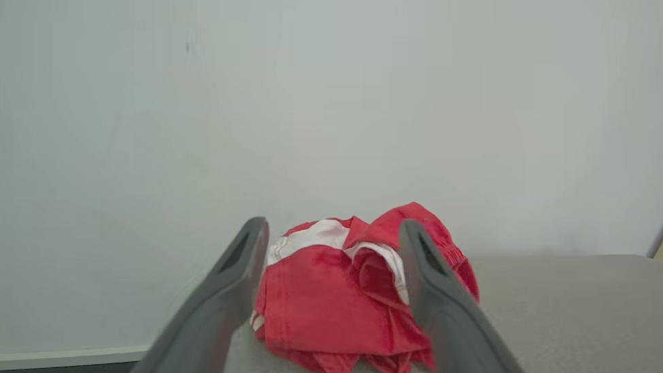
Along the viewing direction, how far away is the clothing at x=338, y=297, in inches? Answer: 11in
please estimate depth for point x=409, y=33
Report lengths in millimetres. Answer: 537mm
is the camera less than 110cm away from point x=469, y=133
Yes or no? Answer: yes
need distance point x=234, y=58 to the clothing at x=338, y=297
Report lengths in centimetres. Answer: 37cm
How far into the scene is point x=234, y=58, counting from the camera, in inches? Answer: 19in
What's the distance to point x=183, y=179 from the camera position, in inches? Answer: 20in
